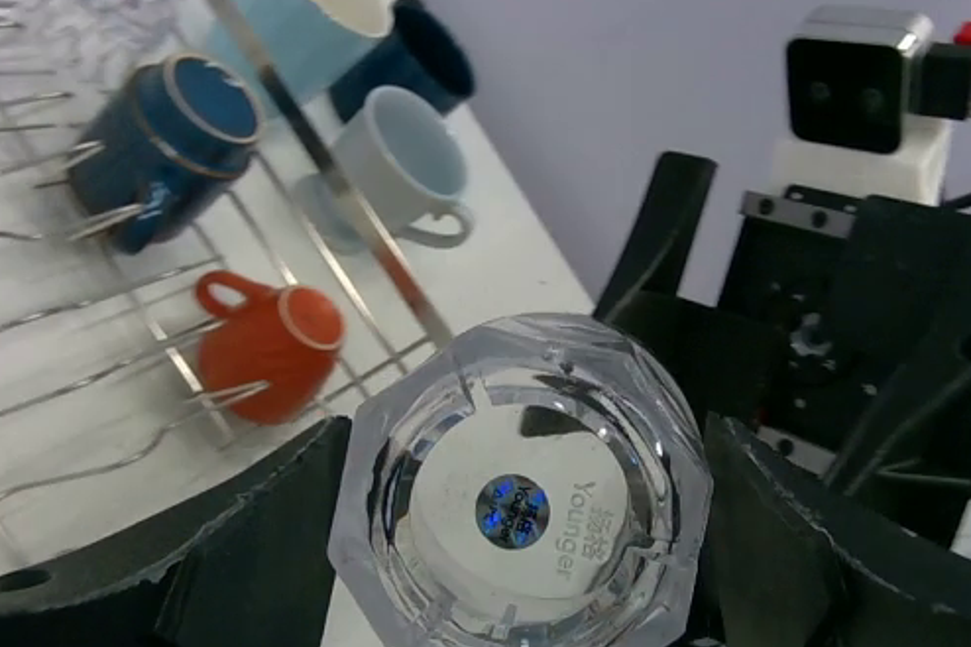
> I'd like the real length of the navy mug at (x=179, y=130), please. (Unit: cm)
About 9.4 centimeters
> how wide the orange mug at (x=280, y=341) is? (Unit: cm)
About 6.6 centimeters
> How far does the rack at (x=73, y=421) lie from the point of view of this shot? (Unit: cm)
About 34.2 centimeters
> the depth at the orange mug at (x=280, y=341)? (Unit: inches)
About 14.3 inches
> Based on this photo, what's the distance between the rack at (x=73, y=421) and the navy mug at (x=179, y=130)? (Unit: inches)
About 5.5 inches
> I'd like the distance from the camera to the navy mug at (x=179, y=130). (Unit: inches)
About 13.4 inches
